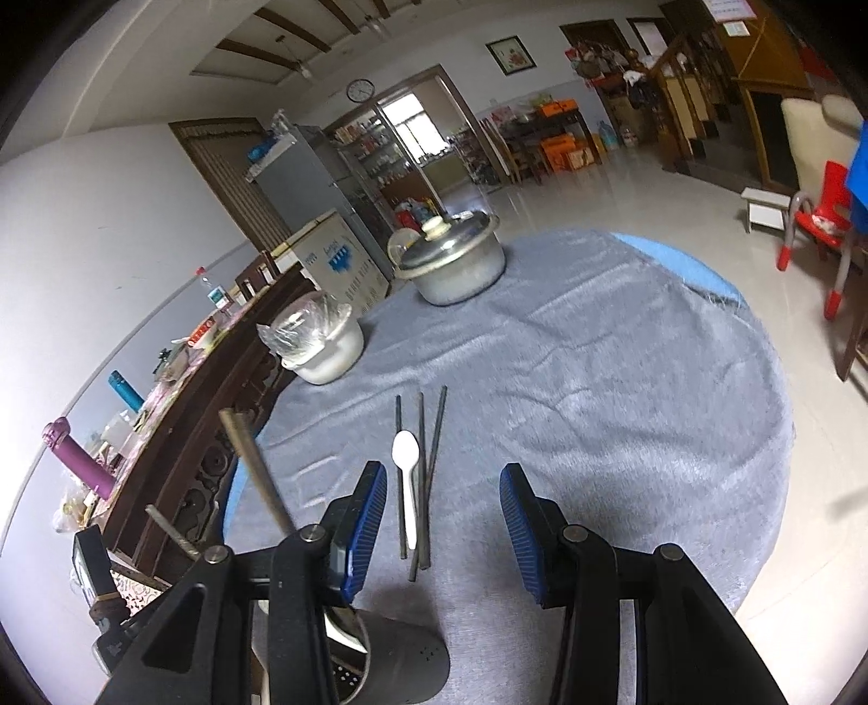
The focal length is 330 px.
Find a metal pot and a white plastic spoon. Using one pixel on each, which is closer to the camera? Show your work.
Metal pot: at (456, 258), depth: about 51.8 cm
White plastic spoon: at (405, 446), depth: about 37.7 cm
Comparison: 37.7 < 51.8
Closer: white plastic spoon
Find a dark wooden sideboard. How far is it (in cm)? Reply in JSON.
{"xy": [185, 466], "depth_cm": 46.7}
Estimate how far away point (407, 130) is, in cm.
371.0
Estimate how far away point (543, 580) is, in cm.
6.2
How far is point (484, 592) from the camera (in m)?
0.224
